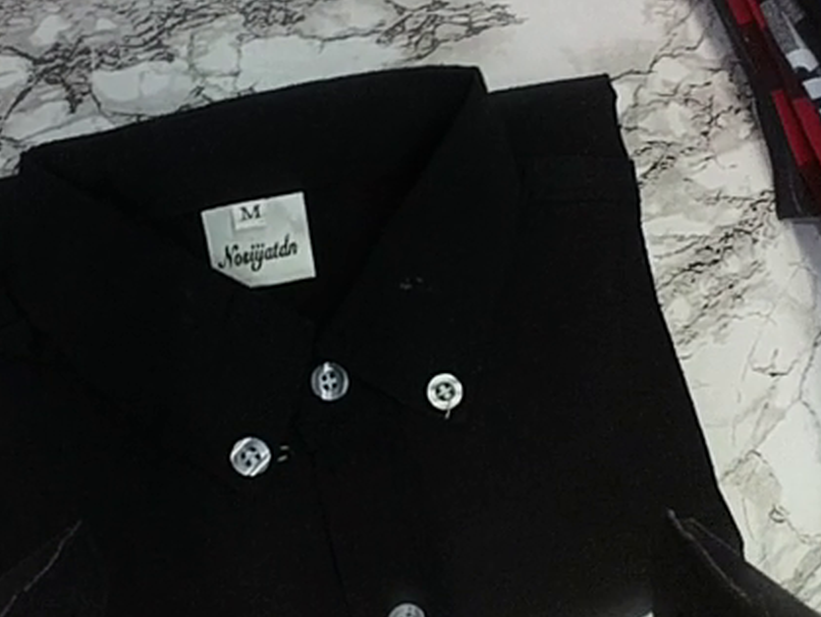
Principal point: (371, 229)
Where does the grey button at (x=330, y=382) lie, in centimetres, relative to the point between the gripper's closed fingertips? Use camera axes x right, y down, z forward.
(-1.3, -0.7, 10.4)
